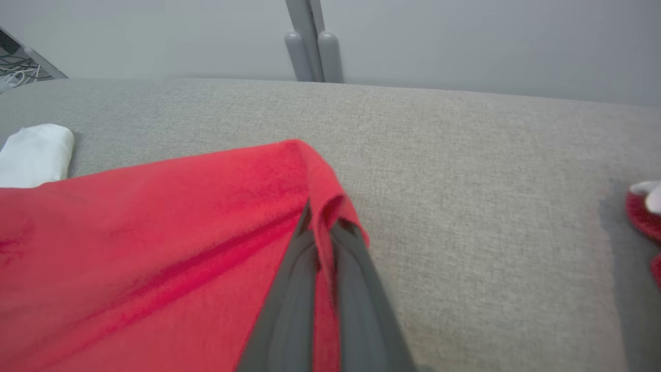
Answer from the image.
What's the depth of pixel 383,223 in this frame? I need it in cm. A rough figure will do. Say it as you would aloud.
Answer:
seventeen centimetres
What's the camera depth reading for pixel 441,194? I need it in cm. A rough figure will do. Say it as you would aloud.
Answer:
seventeen centimetres
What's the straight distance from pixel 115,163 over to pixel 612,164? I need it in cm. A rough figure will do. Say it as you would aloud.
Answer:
thirty-nine centimetres
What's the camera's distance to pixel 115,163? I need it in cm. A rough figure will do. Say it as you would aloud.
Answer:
twenty-three centimetres
